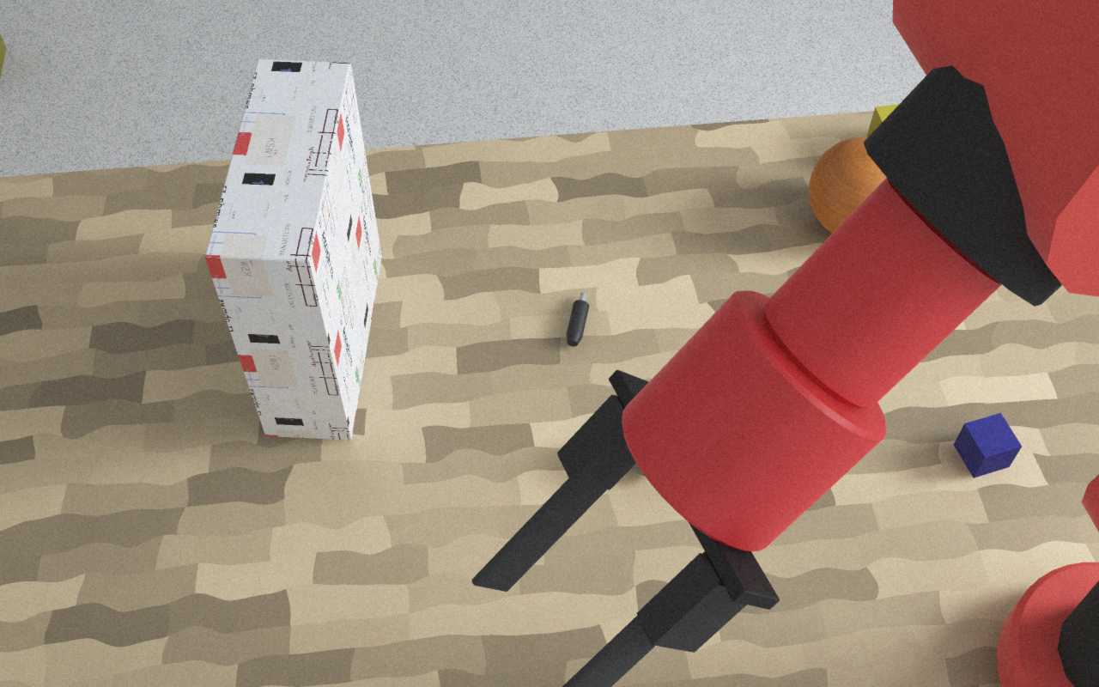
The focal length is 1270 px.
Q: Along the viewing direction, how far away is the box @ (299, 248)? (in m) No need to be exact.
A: It's 0.73 m away.
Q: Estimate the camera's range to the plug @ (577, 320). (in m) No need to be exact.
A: Close to 0.94 m.
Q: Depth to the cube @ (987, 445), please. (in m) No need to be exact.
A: Roughly 0.86 m from the viewpoint.
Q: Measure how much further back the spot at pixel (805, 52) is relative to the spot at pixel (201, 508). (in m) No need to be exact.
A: Roughly 1.21 m farther from the camera.
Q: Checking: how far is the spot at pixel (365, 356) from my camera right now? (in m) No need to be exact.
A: 0.93 m from the camera.
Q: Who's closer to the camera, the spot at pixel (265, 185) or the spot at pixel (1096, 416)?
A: The spot at pixel (265, 185) is in front.
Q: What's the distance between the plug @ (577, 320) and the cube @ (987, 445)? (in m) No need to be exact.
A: Roughly 0.30 m.
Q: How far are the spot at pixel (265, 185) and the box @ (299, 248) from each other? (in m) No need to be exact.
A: It comes to 0.06 m.
